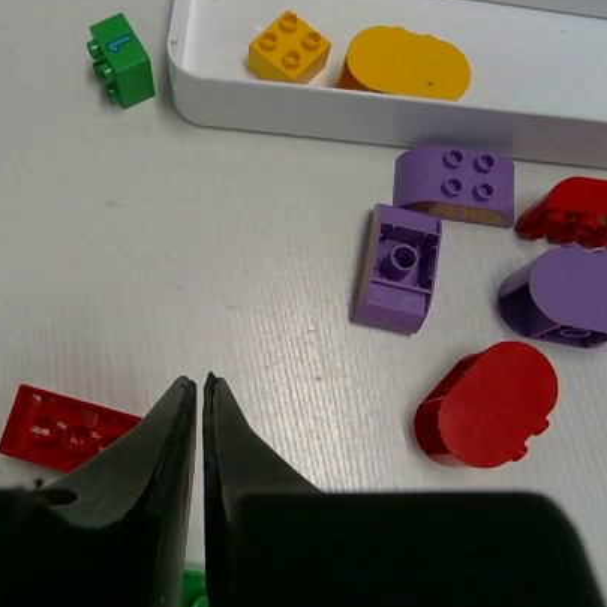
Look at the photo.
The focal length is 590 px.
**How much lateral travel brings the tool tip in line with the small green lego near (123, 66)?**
1.8 in to the left

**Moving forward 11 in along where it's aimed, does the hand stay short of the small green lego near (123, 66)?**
No

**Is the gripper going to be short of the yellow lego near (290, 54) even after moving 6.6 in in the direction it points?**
Yes

